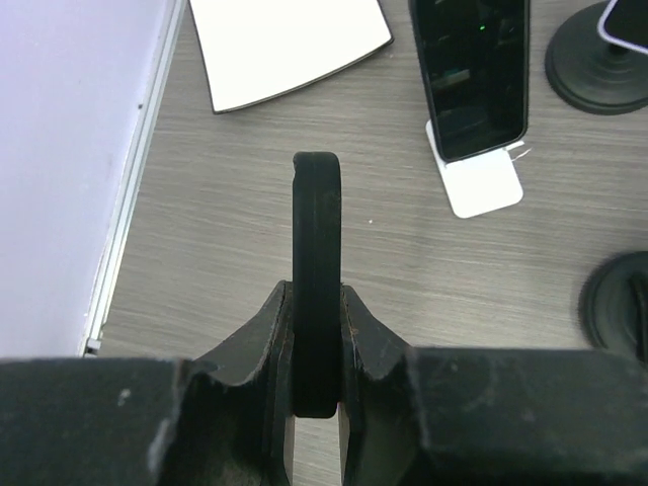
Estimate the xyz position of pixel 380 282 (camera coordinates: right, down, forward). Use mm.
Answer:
(55, 38, 400)

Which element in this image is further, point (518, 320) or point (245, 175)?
point (245, 175)

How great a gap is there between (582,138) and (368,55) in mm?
229

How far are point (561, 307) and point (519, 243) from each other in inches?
2.65

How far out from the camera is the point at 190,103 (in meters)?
0.489

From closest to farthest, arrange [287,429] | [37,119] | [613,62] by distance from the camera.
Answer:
1. [287,429]
2. [613,62]
3. [37,119]

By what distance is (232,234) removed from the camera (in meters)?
0.448

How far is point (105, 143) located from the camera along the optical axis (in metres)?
0.514

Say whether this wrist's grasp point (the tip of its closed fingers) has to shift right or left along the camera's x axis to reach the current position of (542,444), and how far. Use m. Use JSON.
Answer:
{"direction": "right", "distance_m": 0.020}

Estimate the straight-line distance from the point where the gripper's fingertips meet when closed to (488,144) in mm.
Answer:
256

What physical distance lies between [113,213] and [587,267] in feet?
1.802

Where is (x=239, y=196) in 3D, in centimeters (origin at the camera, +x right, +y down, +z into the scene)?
(-9.7, -5.5, 45.3)

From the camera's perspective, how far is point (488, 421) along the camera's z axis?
0.031m

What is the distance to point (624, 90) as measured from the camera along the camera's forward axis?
0.358m

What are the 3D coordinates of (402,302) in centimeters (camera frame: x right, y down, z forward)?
(7.6, 5.6, 39.1)

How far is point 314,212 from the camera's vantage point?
10.9 centimetres

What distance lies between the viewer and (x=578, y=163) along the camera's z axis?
37.2 cm

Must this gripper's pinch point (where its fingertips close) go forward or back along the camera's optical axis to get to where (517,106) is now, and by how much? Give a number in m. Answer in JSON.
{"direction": "forward", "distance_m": 0.162}

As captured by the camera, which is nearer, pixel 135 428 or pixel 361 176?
pixel 135 428

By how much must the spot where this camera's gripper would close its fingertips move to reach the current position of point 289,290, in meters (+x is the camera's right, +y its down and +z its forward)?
(-0.009, -0.003, -0.016)

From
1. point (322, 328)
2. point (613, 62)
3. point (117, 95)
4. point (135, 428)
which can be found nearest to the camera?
point (135, 428)

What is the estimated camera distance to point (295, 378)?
104 mm

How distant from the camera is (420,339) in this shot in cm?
38.2

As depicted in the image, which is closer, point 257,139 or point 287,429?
point 287,429

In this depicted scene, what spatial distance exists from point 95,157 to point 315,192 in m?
0.498

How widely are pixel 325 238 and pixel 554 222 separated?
338 mm

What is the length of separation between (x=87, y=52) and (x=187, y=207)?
0.221 meters
